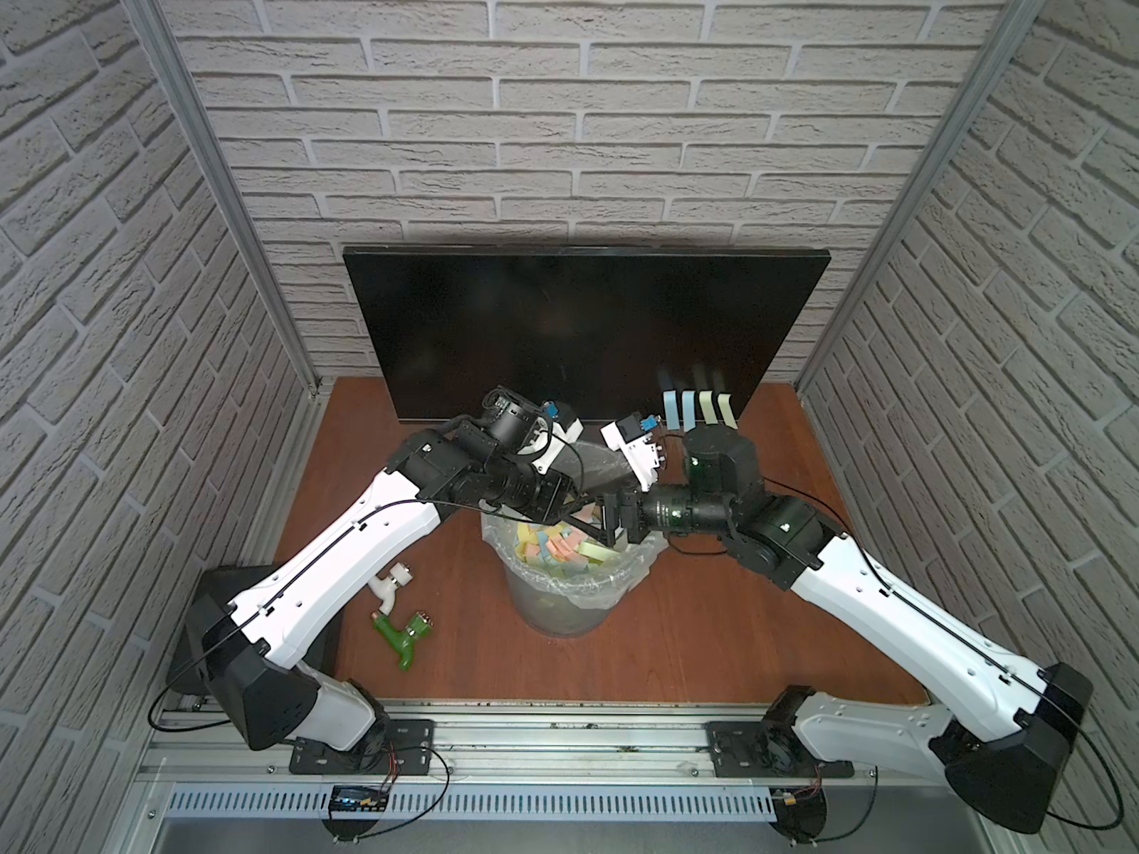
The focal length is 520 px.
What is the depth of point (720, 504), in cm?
52.8
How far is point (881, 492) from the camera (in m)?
0.99
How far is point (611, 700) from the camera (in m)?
0.81
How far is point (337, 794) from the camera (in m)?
0.73
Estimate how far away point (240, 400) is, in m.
0.97
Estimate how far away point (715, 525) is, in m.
0.56
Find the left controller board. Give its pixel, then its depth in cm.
(342, 798), 73.4 cm
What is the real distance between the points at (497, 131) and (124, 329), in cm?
61.5
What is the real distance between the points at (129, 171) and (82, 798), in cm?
80.9
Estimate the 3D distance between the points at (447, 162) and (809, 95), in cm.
57.9
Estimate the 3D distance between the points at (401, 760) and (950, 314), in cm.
108.8
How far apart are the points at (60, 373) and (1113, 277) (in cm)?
121.0
